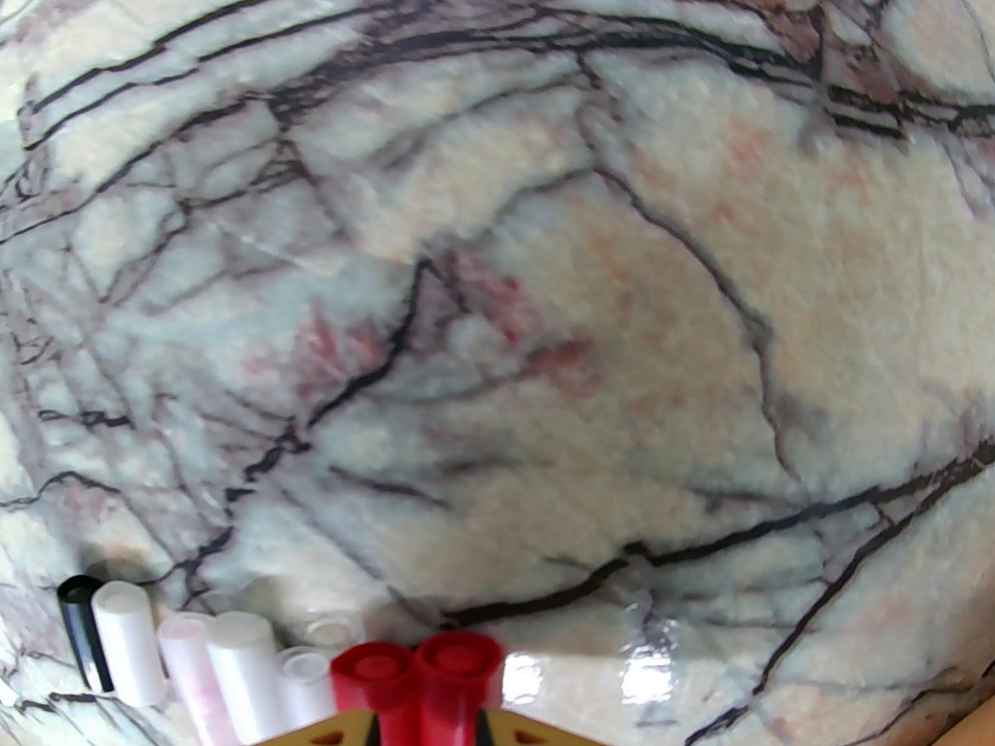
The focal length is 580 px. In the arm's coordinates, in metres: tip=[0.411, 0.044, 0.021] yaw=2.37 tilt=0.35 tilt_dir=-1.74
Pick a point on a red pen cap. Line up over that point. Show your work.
Red pen cap: pixel (456, 697)
Where the gripper would land: (453, 668)
Gap right in the image ~ 0.001 m
Gap up in the image ~ -0.005 m
Image right, in the arm's axes = (cos(yaw), sin(yaw)) = (cos(2.37), sin(2.37)) = (-0.717, 0.697)
Image up, in the arm's axes = (-sin(yaw), cos(yaw)) = (-0.697, -0.717)
Move = gap right * image right + gap up * image up = 0.001 * (-0.717, 0.697) + (-0.005) * (-0.697, -0.717) = (0.003, 0.004) m
Target = tip + move = (0.411, 0.044) + (0.003, 0.004) = (0.414, 0.048) m
Distance to move = sqrt(0.003**2 + 0.004**2) = 0.005 m
Lined up to begin with (within 0.02 m)? 0.005 < 0.02, so yes
